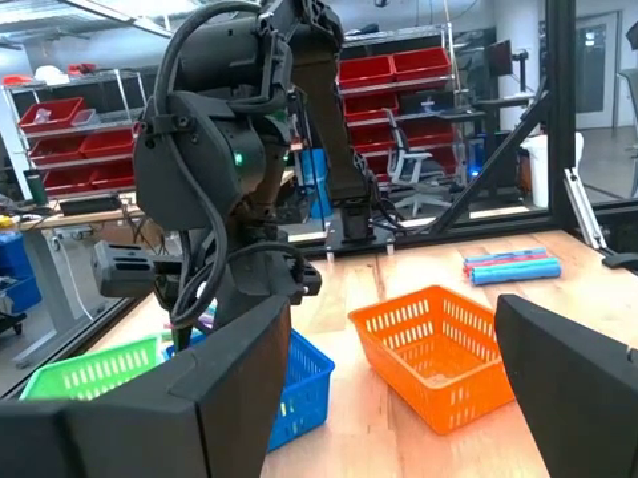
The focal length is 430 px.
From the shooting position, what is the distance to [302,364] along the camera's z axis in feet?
1.335

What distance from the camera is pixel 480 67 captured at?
12.792 ft

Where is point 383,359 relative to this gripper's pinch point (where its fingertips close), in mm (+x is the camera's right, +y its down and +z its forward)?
(39, 89, 277)

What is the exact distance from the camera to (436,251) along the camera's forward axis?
73.8cm

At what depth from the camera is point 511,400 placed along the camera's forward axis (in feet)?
1.107

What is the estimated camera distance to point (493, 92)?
3.949m

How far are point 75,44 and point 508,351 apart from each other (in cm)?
515.4

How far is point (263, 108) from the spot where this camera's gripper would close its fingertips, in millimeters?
211

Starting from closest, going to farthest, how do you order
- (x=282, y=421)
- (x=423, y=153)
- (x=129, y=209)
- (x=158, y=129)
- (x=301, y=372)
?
(x=158, y=129) → (x=282, y=421) → (x=301, y=372) → (x=129, y=209) → (x=423, y=153)

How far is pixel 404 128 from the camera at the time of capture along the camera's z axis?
3.736m

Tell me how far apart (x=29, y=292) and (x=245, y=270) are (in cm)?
344.5

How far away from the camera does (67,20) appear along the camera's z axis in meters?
4.069

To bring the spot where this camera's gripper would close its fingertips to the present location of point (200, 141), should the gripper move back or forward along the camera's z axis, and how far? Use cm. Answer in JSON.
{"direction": "forward", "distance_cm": 13.3}

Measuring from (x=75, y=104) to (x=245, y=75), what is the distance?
4224 mm

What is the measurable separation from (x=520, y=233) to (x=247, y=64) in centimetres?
62.2

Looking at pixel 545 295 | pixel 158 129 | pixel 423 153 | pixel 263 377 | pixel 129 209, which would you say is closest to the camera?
pixel 263 377

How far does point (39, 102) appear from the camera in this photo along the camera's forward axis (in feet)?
12.909

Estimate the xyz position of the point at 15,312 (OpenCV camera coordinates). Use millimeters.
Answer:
(-1992, 488, 3002)

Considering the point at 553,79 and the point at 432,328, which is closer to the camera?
the point at 432,328

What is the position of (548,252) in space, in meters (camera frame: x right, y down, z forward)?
(0.344, 0.021, 0.615)

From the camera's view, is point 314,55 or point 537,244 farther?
point 537,244

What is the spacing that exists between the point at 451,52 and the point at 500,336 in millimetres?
4256

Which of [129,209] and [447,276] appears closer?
[447,276]

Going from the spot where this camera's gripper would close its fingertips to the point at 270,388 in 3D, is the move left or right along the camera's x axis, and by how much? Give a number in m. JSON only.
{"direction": "left", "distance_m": 0.030}

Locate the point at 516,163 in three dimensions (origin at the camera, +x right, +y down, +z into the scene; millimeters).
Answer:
(369, -140, 772)

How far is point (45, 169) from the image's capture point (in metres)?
3.982

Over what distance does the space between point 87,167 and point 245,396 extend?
172.79 inches
